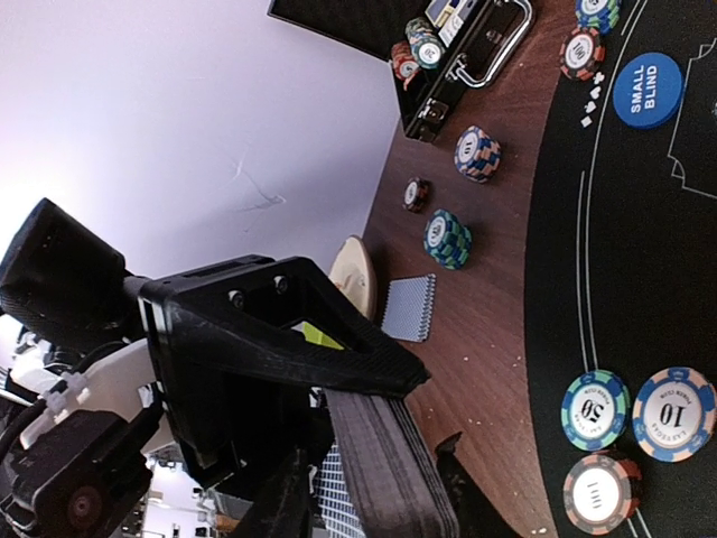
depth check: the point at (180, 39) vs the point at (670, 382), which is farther the point at (180, 39)
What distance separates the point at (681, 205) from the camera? approx. 13.5 cm
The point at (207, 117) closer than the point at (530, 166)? no
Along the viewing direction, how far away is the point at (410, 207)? approx. 41.3 cm
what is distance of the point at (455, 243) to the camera approx. 30.4 cm
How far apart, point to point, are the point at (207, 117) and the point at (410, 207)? approx. 35.0 cm
